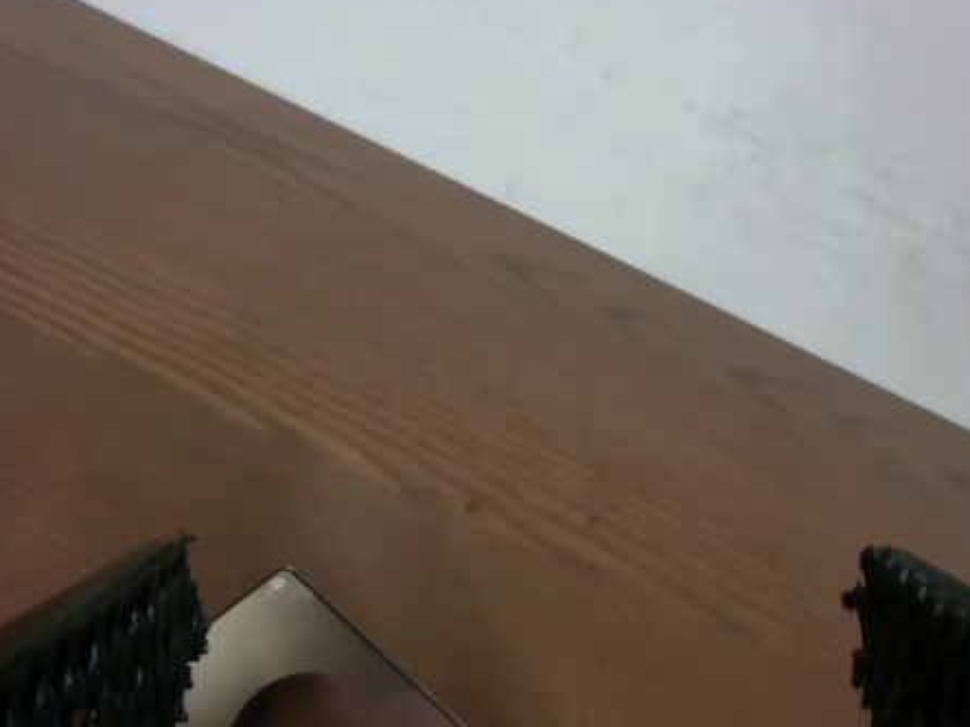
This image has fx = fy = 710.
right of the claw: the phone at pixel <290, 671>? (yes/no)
No.
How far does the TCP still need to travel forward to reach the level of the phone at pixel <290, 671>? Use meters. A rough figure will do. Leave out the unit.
0.08
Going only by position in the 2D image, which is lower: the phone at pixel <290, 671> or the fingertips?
The phone at pixel <290, 671>.
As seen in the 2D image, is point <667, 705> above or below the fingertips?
Below.
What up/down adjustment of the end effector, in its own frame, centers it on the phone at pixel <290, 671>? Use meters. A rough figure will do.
down: 0.12
